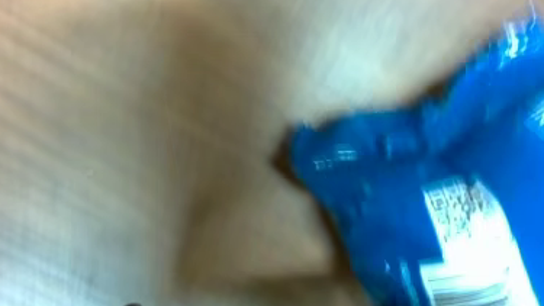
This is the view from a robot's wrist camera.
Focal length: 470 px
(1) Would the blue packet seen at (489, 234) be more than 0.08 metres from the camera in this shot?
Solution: Yes.
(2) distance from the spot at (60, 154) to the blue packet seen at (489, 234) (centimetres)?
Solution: About 9.5 centimetres.
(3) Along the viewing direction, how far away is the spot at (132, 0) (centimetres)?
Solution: Close to 10.5 centimetres.
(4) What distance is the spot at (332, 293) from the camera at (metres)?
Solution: About 0.118 metres from the camera.
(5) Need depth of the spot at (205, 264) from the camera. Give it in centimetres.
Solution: Roughly 11.3 centimetres from the viewpoint.
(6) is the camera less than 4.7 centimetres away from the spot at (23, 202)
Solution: No.
